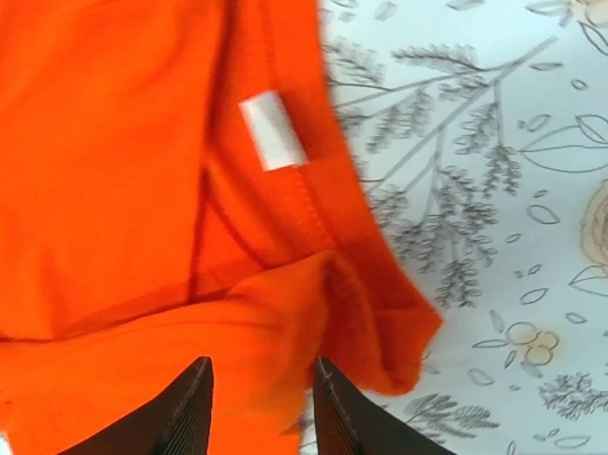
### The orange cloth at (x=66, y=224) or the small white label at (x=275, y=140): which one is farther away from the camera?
I think the orange cloth.

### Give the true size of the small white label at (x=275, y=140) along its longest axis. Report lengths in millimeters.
Somewhere around 25 millimeters.

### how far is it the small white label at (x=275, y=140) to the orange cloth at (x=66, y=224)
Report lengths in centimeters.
Roughly 11.3 centimeters in a straight line.

